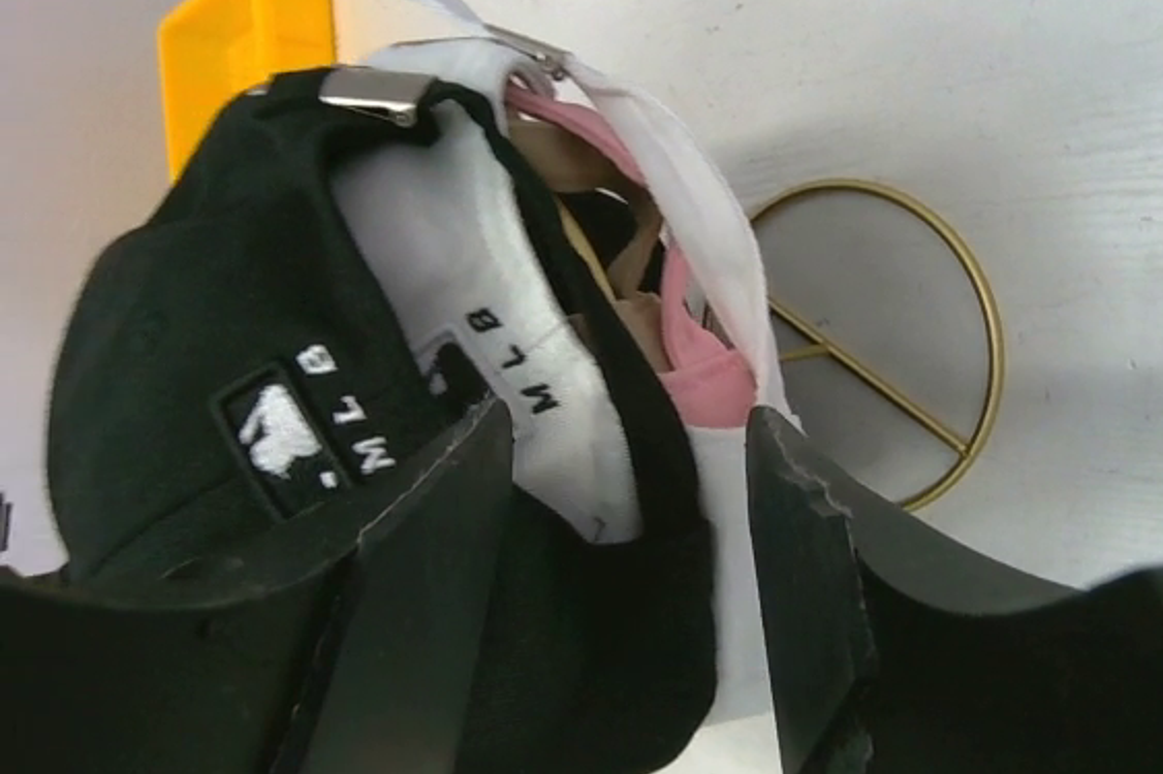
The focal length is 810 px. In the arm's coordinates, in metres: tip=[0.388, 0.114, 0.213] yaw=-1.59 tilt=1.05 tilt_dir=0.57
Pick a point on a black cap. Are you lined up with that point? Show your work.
Black cap: pixel (240, 387)
Spot straight below the gripper: (678, 412)
Error right in the picture ≈ -0.050 m
Error up in the picture ≈ 0.006 m
Picture right, in the arm's axes = (cos(yaw), sin(yaw)) = (cos(-1.59), sin(-1.59)) = (-0.019, -1.000)
Picture up, in the arm's axes = (-sin(yaw), cos(yaw)) = (1.000, -0.019)
Move = error right × picture right + error up × picture up = -0.050 × (-0.019, -1.000) + 0.006 × (1.000, -0.019) = (0.007, 0.050) m
Target = tip + move = (0.388, 0.114) + (0.007, 0.050) = (0.395, 0.164) m
Distance to move = √(0.007² + 0.050²) = 0.050 m
Lined up (within 0.02 m)? 0.050 ≥ 0.02, so no
